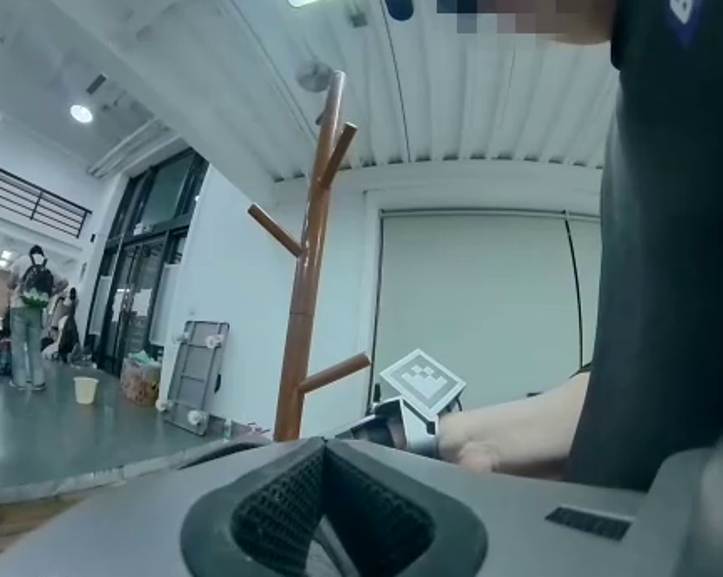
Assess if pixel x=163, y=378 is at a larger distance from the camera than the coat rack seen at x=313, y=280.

yes

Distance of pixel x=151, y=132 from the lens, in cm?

335.0

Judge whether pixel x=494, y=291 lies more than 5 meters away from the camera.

no

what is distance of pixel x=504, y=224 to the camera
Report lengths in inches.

87.4

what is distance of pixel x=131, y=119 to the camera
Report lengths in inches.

121.4

